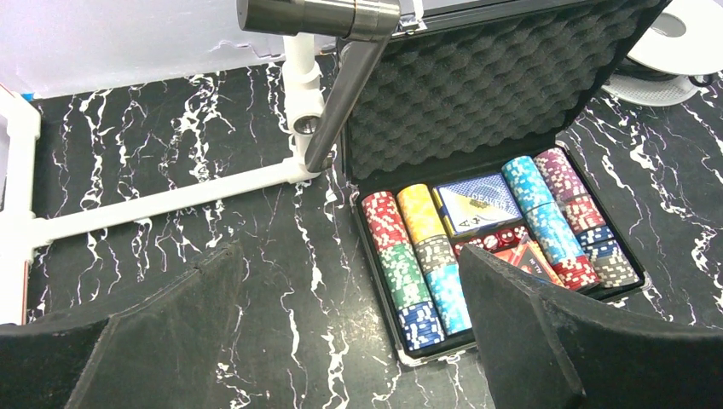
Distance between the surface at (141, 247) and the surface at (280, 54) please
Use cm.

about 35.3cm

I'd like the distance from the camera to the surface at (142, 225). Use cm.

about 46.2cm

What's the depth of the surface at (280, 54) in this frame (cm)?

about 58.4cm

how far the surface at (625, 237) from the surface at (105, 93)
Use cm.

about 75.6cm

